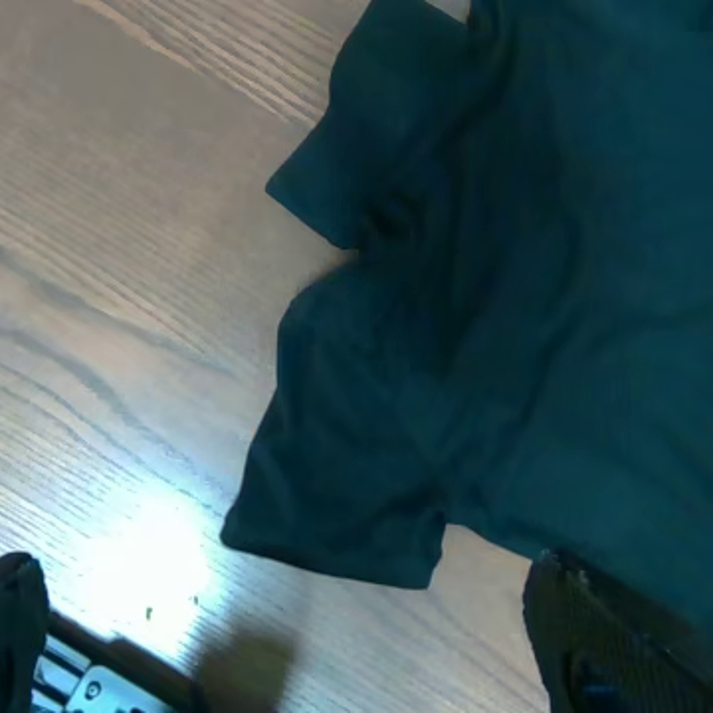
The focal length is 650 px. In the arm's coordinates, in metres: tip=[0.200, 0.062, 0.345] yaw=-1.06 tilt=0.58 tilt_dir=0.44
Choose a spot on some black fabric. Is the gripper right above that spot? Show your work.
Black fabric: at (597, 359)
Where the gripper would land: (260, 468)
Gap right in the image ~ 0.242 m
Gap up in the image ~ 0.078 m
Image right, in the arm's axes = (cos(yaw), sin(yaw)) = (cos(-1.06), sin(-1.06)) = (0.489, -0.872)
Image up, in the arm's axes = (-sin(yaw), cos(yaw)) = (0.872, 0.489)
Move = gap right * image right + gap up * image up = 0.242 * (0.489, -0.872) + 0.078 * (0.872, 0.489) = (0.186, -0.173) m
Goal = tip + move = (0.200, 0.062) + (0.186, -0.173) = (0.386, -0.111) m
Length of the move = sqrt(0.186**2 + (-0.173)**2) = 0.254 m
Lined up (within 0.02 m)? 0.254 >= 0.02, so no
